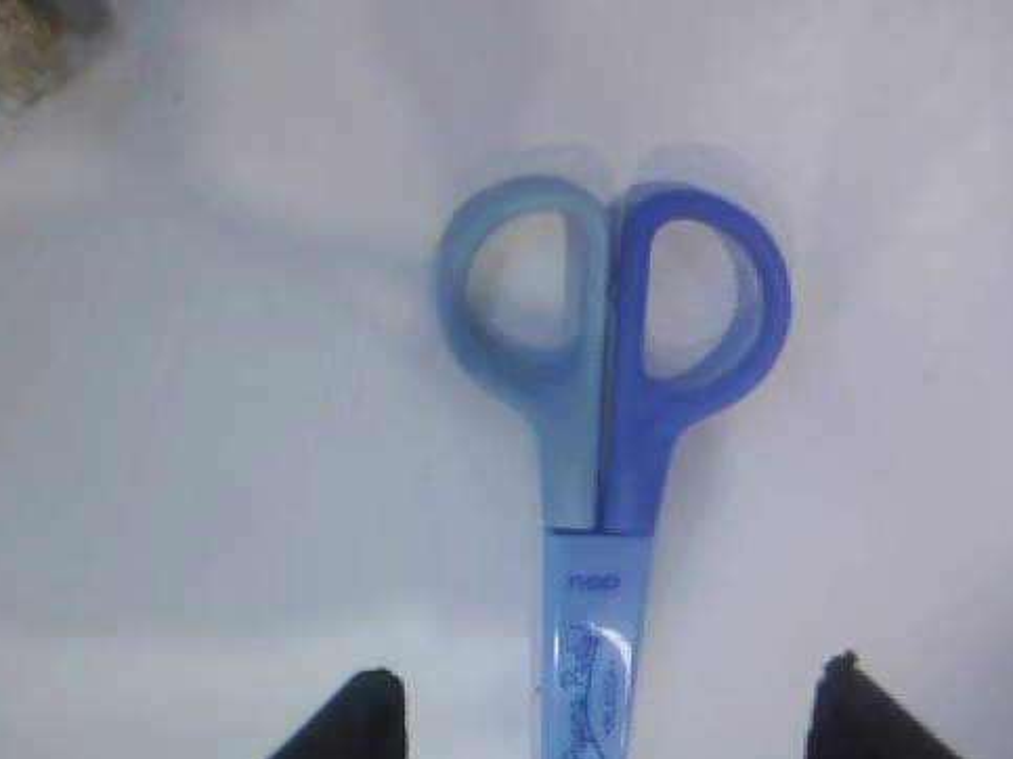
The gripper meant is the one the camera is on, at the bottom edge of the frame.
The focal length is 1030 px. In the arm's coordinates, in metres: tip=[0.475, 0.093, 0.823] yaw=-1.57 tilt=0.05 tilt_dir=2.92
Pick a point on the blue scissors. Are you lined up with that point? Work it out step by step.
Blue scissors: at (609, 420)
Spot straight below the gripper: (608, 544)
Error right in the image ≈ 0.000 m
Error up in the image ≈ 0.020 m
Image right, in the arm's axes = (cos(yaw), sin(yaw)) = (cos(-1.57), sin(-1.57)) = (0.001, -1.000)
Image up, in the arm's axes = (-sin(yaw), cos(yaw)) = (1.000, 0.001)
Move = error right * image right + error up * image up = 0.000 * (0.001, -1.000) + 0.020 * (1.000, 0.001) = (0.020, 0.000) m
Target = tip + move = (0.475, 0.093) + (0.020, 0.000) = (0.495, 0.093) m
Distance to move = sqrt(0.020^2 + 0.000^2) = 0.02000 m
Lined up (within 0.02 m)? 0.02000 >= 0.02, so no
